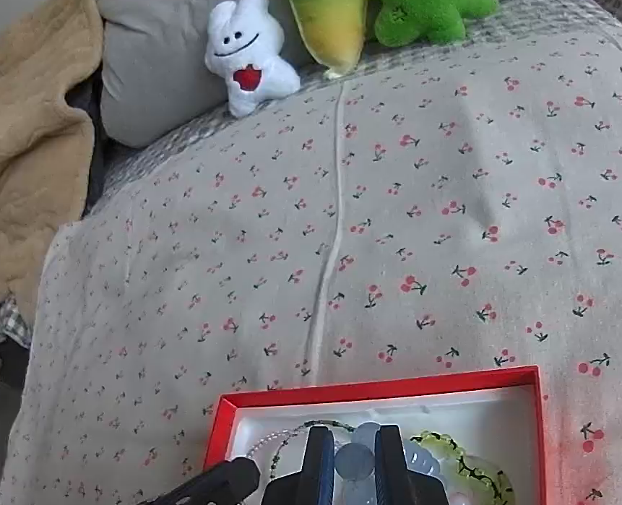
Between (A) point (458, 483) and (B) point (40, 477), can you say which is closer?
(A) point (458, 483)

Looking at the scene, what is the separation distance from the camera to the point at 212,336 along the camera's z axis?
37.1cm

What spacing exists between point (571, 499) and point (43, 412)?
24.97 inches

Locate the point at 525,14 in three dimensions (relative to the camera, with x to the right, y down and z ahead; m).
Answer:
(0.278, -0.342, 0.498)

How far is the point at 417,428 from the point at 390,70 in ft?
1.275

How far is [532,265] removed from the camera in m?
0.256

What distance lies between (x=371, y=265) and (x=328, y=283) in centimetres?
3.7

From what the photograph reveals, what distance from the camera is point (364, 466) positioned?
0.369ft

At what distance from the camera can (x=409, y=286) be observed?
0.295m

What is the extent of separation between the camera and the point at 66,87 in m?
0.754

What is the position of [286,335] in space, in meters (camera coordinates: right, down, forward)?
(-0.019, 0.062, 0.330)

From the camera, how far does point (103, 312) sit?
1.799 feet

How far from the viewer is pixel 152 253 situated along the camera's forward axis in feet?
1.701

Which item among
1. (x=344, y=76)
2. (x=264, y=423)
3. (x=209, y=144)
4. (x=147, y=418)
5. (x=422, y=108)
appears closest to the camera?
(x=264, y=423)

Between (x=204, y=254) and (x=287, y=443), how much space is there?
270 mm

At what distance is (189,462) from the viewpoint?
0.952 feet

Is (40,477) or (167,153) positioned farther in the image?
(167,153)

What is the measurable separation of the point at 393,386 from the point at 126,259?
453 millimetres

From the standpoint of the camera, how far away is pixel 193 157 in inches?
21.12

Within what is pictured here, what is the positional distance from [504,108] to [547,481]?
30.6cm

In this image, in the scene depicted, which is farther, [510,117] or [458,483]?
[510,117]

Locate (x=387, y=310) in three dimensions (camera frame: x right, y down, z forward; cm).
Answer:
(5.2, 3.9, 29.5)

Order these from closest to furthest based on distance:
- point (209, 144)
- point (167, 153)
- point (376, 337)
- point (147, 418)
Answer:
point (376, 337) → point (147, 418) → point (209, 144) → point (167, 153)
